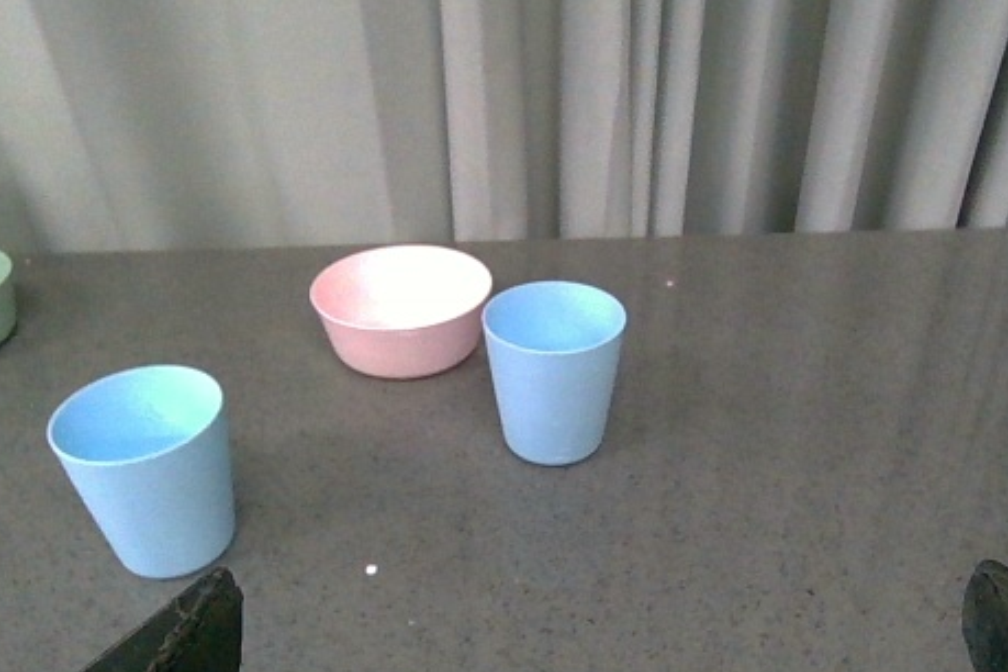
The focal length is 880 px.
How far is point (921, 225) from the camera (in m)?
0.759
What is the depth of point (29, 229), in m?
0.739
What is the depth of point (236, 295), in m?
0.669
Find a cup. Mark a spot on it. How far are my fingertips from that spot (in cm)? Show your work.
Where the fingertips would meet: pixel (596, 589), depth ≈ 10.0 cm
Cup: pixel (154, 523), depth ≈ 39.8 cm
Forward = object depth − fingertip depth = 39.8 − 10.0 = 29.8 cm
Right of the fingertips ≈ -17.8 cm
Down from the fingertips ≈ 3.8 cm
Total distance = √(forward² + right² + down²) = √(29.8² + (-17.8)² + 3.8²) = 34.9 cm
